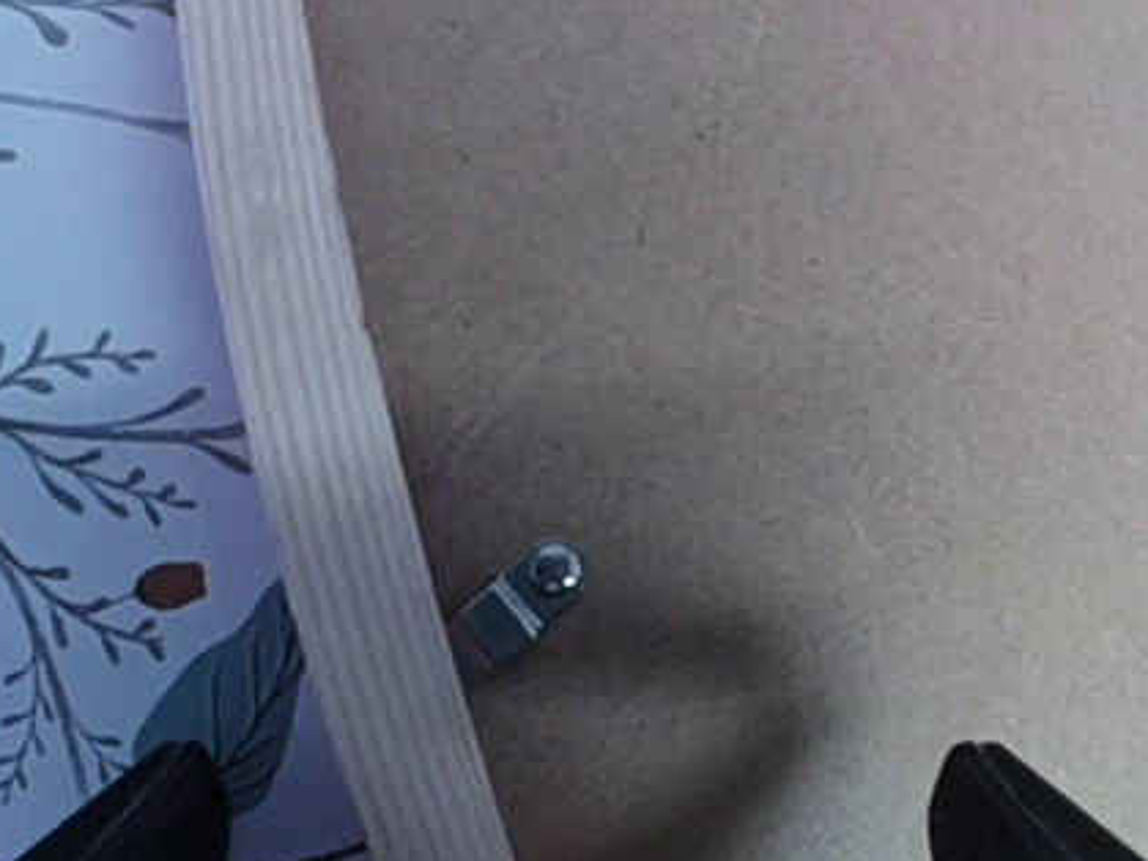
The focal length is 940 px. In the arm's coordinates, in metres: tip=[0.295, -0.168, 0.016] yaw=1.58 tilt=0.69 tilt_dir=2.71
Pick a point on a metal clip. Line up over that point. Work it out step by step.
Metal clip: at (543, 579)
Where the gripper would land: (539, 768)
Gap right in the picture ~ 0.001 m
Gap up in the picture ~ 0.025 m
Picture right, in the arm's axes = (cos(yaw), sin(yaw)) = (cos(1.58), sin(1.58)) = (-0.009, 1.000)
Picture up, in the arm's axes = (-sin(yaw), cos(yaw)) = (-1.000, -0.009)
Move = gap right * picture right + gap up * picture up = 0.001 * (-0.009, 1.000) + 0.025 * (-1.000, -0.009) = (-0.025, 0.001) m
Target = tip + move = (0.295, -0.168) + (-0.025, 0.001) = (0.270, -0.167) m
Distance to move = sqrt((-0.025)**2 + 0.001**2) = 0.025 m
Lined up before the move (within 0.02 m)? 0.025 >= 0.02, so no
